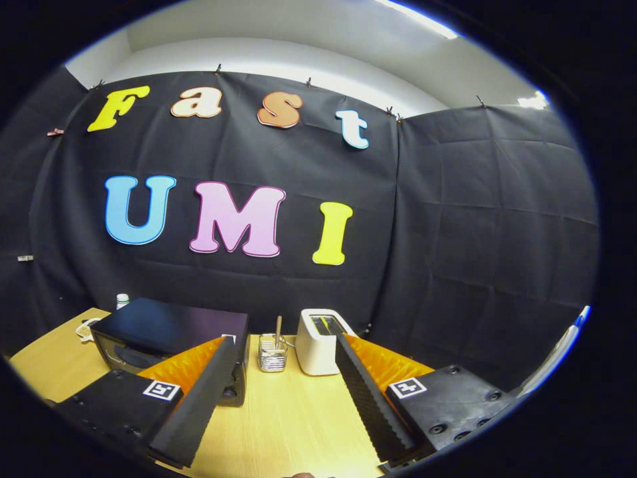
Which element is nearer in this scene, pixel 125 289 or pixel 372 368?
pixel 372 368

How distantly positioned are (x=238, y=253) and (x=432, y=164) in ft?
3.50

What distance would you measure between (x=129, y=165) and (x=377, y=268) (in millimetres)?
1275

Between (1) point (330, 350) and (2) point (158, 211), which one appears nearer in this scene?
(1) point (330, 350)

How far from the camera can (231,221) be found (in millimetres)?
788

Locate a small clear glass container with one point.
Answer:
(272, 353)

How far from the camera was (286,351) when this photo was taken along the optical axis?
0.60 meters

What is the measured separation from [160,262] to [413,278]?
1.14 metres

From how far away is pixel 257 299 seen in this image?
2.712ft

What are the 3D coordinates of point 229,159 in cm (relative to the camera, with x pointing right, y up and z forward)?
(-34.9, 37.8, 77.3)

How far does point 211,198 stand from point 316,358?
0.73 m

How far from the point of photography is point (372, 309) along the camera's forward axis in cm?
104.9

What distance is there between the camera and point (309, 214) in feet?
2.97

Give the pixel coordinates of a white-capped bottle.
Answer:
(122, 301)

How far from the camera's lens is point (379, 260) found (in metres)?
1.05

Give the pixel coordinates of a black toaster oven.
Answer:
[159,334]

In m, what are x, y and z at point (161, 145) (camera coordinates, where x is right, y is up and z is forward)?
(-0.637, 0.469, 0.657)

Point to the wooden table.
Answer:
(283,418)

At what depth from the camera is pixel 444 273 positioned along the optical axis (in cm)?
87.6

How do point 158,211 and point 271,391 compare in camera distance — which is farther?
point 158,211

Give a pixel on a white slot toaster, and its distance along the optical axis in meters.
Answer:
(320, 342), 0.483 meters

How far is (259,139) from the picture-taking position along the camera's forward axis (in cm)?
81.5
